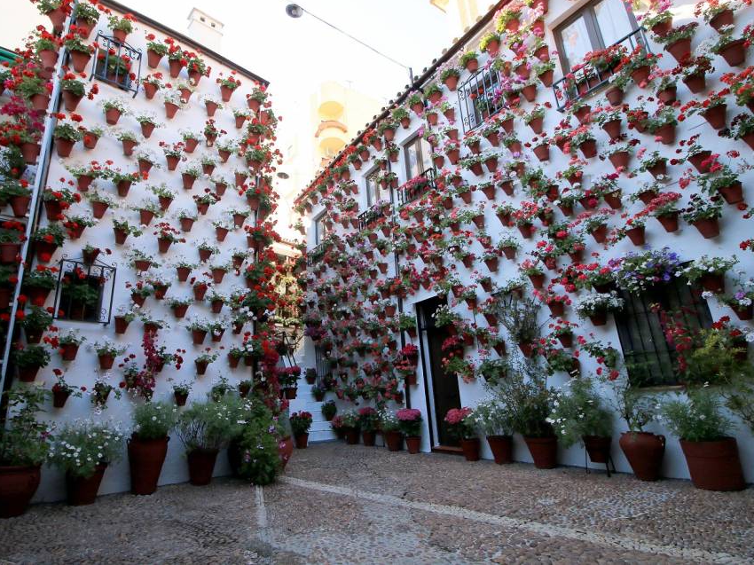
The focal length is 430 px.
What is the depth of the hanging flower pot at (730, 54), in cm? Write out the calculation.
Edges: (717, 53), (746, 53)
Physical span ≈ 30.9 cm
Span in pixels = 746 - 717 = 29 px
Depth = focal length * physical span / span in pixels = 430 * 30.9 / 29 = 458.2 cm
